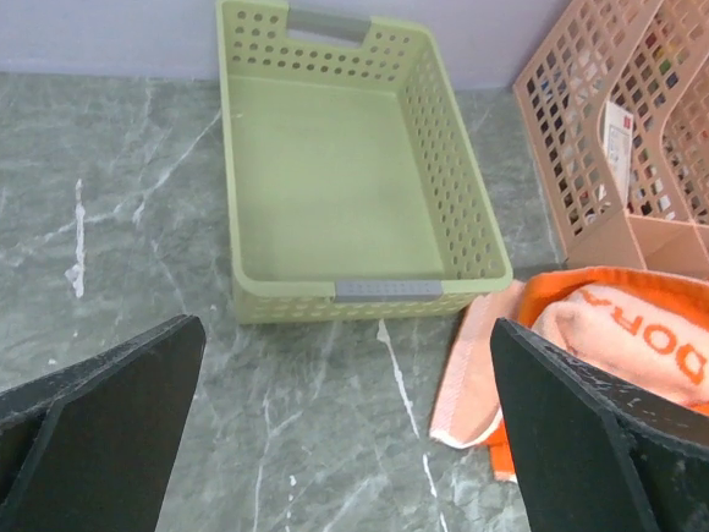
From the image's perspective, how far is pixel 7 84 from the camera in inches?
17.81

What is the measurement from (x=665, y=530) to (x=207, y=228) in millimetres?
412

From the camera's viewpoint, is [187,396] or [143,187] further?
[143,187]

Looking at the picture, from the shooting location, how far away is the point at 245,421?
14.61 inches

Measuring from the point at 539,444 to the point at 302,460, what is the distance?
0.936 ft

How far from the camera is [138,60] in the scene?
488 mm

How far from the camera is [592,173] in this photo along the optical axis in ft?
1.676

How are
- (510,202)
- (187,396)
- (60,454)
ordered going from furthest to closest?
1. (510,202)
2. (187,396)
3. (60,454)

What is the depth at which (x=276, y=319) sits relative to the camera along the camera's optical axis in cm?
39.7

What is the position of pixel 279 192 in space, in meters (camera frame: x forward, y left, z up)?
(0.476, 0.067, 0.066)

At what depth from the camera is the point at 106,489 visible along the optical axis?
0.324 ft

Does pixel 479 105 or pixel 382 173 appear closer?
pixel 382 173

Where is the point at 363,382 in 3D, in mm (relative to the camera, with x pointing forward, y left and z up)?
(410, -7, -90)

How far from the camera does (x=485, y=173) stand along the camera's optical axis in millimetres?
567

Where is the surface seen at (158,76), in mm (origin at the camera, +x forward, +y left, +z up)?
(502, 186, 180)

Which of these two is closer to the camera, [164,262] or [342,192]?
[164,262]

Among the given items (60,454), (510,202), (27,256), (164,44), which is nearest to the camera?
(60,454)

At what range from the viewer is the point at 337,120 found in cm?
54.2

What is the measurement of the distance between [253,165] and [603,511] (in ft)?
1.450

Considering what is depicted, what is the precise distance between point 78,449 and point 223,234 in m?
0.360

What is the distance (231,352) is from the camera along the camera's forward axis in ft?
1.288

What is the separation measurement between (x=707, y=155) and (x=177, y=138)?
0.626 meters

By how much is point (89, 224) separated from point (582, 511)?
1.347 ft
